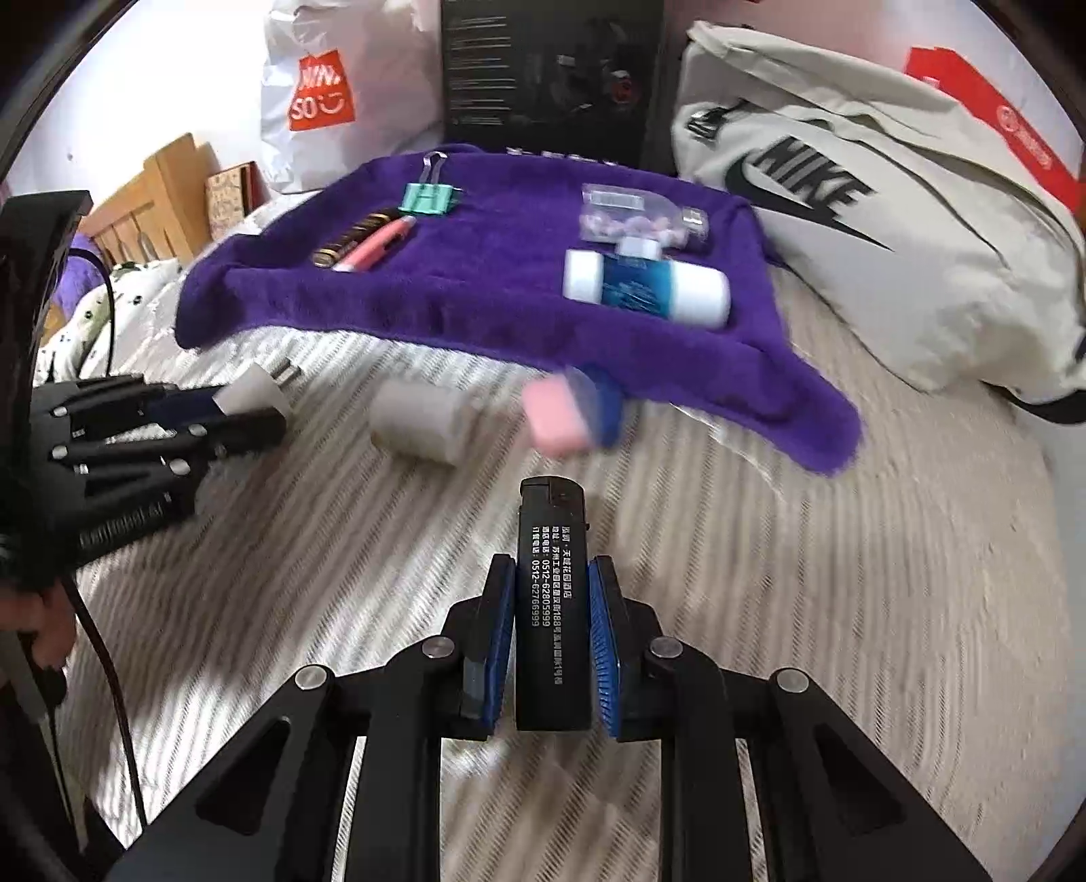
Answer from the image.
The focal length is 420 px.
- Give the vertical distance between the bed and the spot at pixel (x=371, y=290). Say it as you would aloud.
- thirty-three millimetres
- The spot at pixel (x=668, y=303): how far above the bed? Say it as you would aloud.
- thirty millimetres
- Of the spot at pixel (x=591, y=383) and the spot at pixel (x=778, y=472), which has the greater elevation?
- the spot at pixel (x=591, y=383)
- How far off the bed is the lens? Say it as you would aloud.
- one hundred thirty-four millimetres
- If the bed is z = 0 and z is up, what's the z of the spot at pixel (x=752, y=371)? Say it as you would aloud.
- thirty-four millimetres
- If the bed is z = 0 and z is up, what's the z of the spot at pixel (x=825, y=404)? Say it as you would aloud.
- thirty-three millimetres
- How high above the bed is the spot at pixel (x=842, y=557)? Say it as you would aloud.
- zero millimetres
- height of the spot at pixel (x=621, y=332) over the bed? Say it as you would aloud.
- thirty-three millimetres
